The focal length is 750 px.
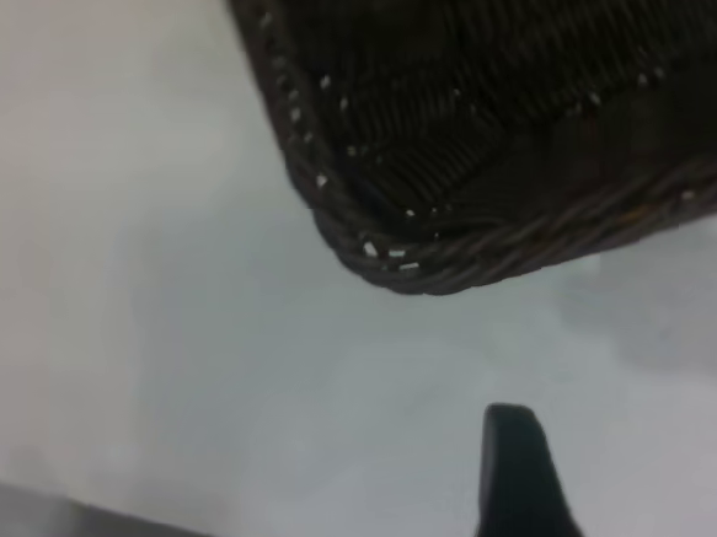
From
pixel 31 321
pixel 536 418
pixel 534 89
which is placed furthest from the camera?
pixel 31 321

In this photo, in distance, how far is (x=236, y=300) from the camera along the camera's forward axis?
13.36 inches

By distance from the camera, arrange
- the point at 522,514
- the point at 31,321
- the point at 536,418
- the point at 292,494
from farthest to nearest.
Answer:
1. the point at 31,321
2. the point at 292,494
3. the point at 536,418
4. the point at 522,514

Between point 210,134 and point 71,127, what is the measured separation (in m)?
0.075

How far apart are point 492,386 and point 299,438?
9.4cm

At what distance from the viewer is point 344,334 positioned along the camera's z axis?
0.322 meters

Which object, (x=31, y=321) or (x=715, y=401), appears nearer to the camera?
(x=715, y=401)

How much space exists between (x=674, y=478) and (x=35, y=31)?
0.337 meters

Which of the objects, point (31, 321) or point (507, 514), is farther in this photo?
point (31, 321)

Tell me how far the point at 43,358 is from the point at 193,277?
0.344ft

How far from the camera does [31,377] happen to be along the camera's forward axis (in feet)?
1.289

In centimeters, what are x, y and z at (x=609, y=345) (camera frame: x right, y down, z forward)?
(9.4, 2.9, 28.2)

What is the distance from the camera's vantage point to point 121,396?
0.374 m

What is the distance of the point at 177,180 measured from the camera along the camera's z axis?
33.9 centimetres

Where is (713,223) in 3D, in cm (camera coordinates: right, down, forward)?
(12.4, -1.6, 26.3)

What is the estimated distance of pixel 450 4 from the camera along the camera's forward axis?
10.73 inches

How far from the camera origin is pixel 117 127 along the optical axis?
346 millimetres

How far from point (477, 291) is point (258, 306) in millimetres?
100

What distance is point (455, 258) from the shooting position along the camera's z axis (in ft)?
0.623

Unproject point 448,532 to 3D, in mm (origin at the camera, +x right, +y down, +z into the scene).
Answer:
(38, 113, 320)

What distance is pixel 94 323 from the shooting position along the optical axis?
372 mm

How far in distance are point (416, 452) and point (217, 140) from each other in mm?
161

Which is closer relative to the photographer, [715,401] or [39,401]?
[715,401]
